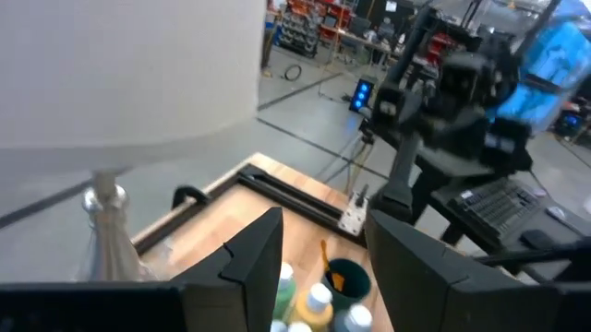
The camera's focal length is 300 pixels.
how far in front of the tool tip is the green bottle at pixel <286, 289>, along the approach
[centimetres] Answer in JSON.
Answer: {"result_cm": 21.4}
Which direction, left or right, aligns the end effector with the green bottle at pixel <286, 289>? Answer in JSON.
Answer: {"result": "left"}
